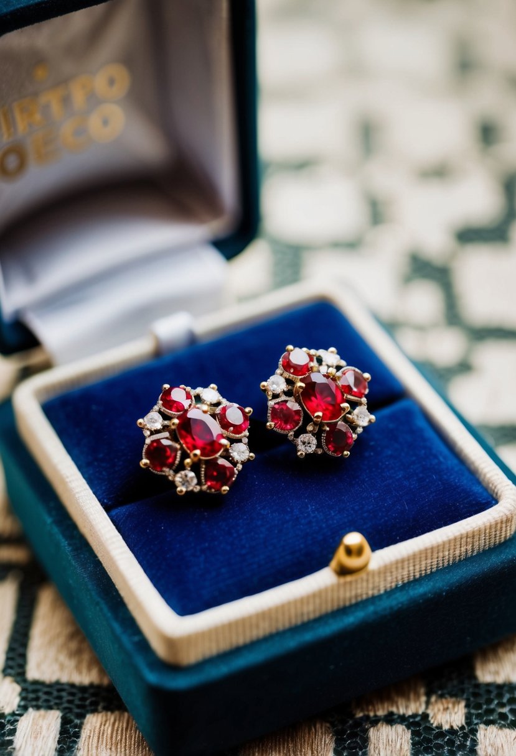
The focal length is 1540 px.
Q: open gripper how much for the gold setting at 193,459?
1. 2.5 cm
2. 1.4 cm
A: 2
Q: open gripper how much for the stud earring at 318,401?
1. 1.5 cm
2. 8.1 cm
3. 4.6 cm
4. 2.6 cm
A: 1
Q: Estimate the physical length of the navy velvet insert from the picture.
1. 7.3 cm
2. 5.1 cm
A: 2
